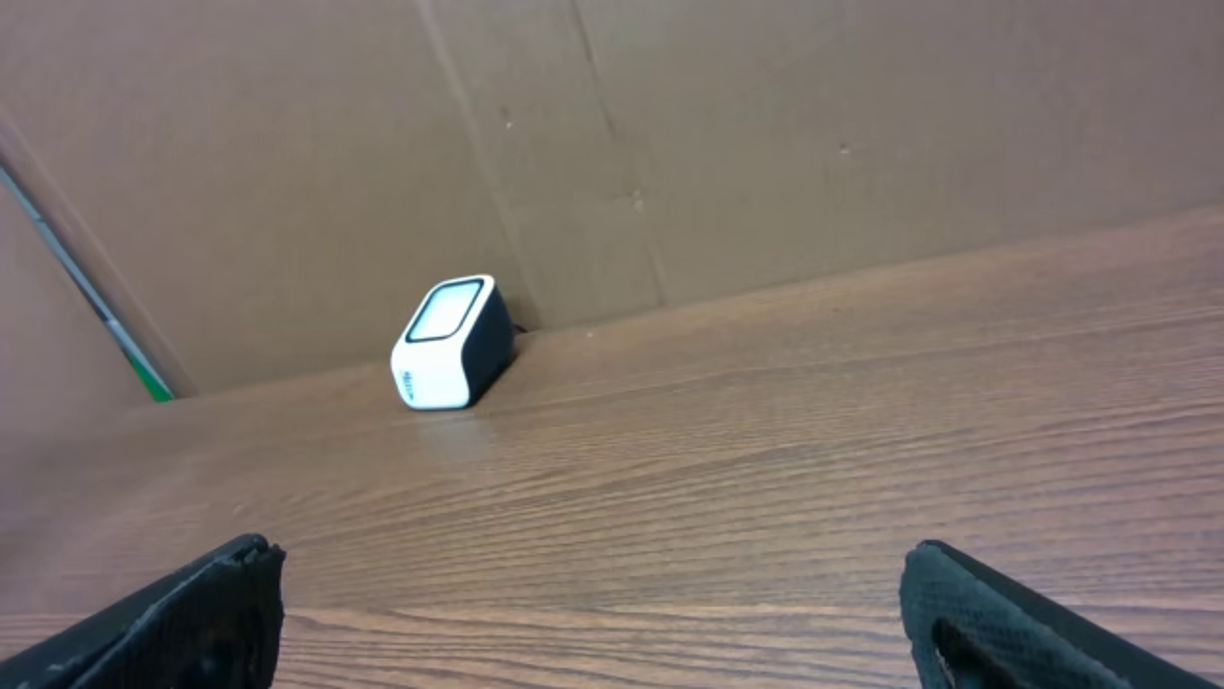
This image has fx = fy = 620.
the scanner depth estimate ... 57.5 centimetres
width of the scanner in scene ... 14.0 centimetres
